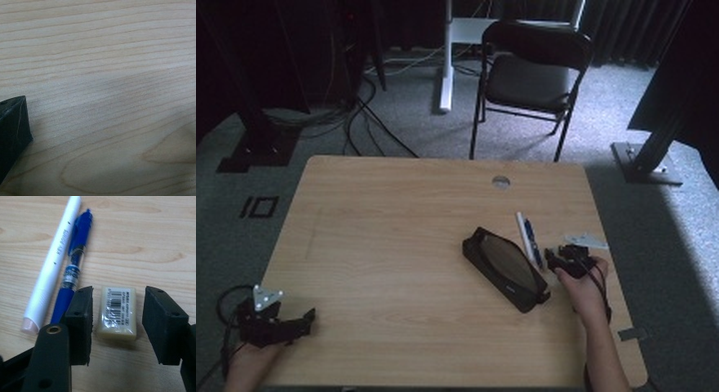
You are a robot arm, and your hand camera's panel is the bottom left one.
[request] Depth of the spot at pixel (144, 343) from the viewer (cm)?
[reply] 10.8 centimeters
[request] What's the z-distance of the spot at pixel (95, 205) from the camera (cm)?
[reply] 18.7 centimeters
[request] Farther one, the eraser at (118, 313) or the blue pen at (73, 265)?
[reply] the blue pen
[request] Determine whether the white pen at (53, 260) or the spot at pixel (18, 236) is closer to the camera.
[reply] the white pen at (53, 260)
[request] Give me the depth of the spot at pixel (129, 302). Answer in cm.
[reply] 10.9 centimeters
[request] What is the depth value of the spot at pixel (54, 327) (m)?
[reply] 0.071 meters
